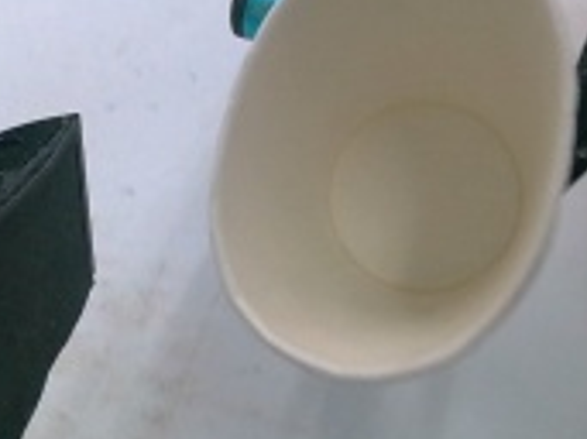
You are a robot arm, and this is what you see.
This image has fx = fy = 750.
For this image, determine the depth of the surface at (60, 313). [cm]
Looks like 9.1cm.

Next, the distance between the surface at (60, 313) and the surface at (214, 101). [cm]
Roughly 26.3cm.

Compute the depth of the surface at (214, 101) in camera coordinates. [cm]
It's 34.5cm away.

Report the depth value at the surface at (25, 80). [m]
The depth is 0.352m.

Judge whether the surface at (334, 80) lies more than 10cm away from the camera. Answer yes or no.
yes

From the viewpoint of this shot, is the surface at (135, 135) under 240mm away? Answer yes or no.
no

